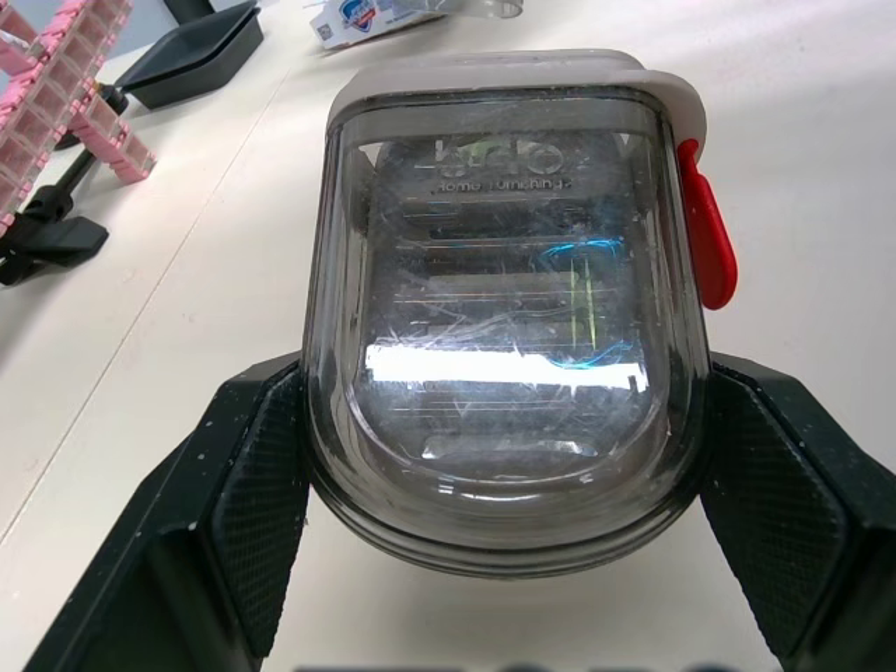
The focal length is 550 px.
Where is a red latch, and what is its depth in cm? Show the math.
Pixel: (710, 245)
Edge pixels: (690, 141), (723, 304)
Apparent span = sqrt((723 - 690)**2 + (304 - 141)**2) = 166 px
Actual span ~ 3.1 cm
Distance = focal length * actual span / apparent span = 550 * 3.1 / 166 = 10.3 cm
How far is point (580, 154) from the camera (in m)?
0.097
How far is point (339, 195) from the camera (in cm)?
9.9
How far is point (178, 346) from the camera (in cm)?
22.9
